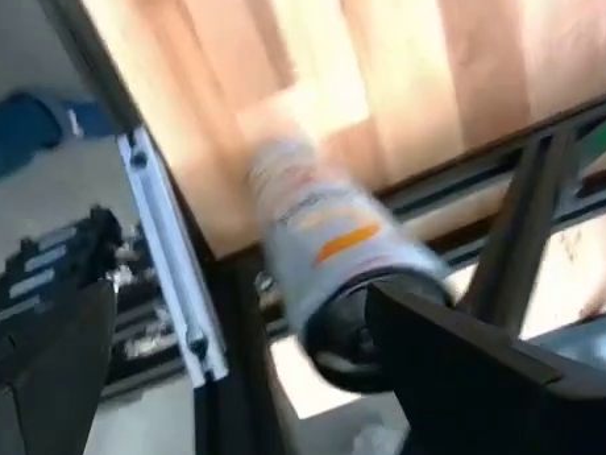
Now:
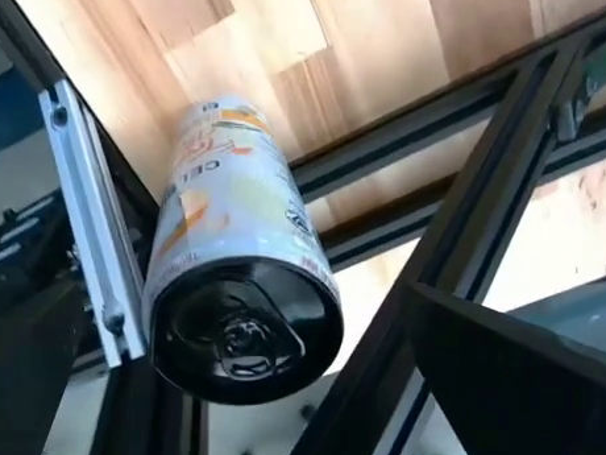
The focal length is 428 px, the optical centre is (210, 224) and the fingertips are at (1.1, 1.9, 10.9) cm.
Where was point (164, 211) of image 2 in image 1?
[274, 239]
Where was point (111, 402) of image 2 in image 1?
[206, 418]
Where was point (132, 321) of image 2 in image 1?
[215, 344]
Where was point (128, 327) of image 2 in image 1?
[212, 350]
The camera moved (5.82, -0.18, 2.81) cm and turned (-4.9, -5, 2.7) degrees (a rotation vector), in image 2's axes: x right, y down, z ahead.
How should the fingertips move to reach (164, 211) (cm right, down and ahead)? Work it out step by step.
In image 1: (274, 239)
Lens distortion: small
With the camera's turn undone = (274, 239) rotated by (4.9, 5, -2.7) degrees = (313, 198)
Parallax in x = 313 - 164 = 149 px
Pixels from centre = 313 - 210 = 103 px
Depth = (focal length * move right - pixels from centre * move ahead) / parallax = (428 * 5.82 - 103 * 2.81) / 149 = (2490.96 - 289.43) / 149 = 2201.53 / 149 = 14.8 cm
Right of the camera = (x - centre x) * depth / focal length = (164 - 210) * 14.8 / 428 = -1.6 cm
Down from the camera = (y - centre y) * depth / focal length = (211 - 224) * 14.8 / 428 = -0.4 cm
Offset = (right, down, depth) - fingertips = (-1.6, -0.4, 14.8) - (1.1, 1.9, 10.9) = (-2.7, -2.3, 3.9) cm
Is that point where the fingertips would close? no
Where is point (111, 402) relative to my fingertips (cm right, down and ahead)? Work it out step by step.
In image 1: (206, 418)
Lens distortion: small
With the camera's turn undone = (206, 418) rotated by (4.9, 5, -2.7) degrees = (251, 375)
Parallax in x = 251 - 111 = 140 px
Pixels from centre = 251 - 210 = 41 px
Depth = (focal length * move right - pixels from centre * move ahead) / parallax = (428 * 5.82 - 41 * 2.81) / 140 = (2490.96 - 115.21) / 140 = 2375.75 / 140 = 17.0 cm
Right of the camera = (x - centre x) * depth / focal length = (111 - 210) * 17.0 / 428 = -3.9 cm
Down from the camera = (y - centre y) * depth / focal length = (402 - 224) * 17.0 / 428 = 7.1 cm
Offset = (right, down, depth) - fingertips = (-3.9, 7.1, 17.0) - (1.1, 1.9, 10.9) = (-5.0, 5.2, 6.1) cm
Is that point where the fingertips would close? no
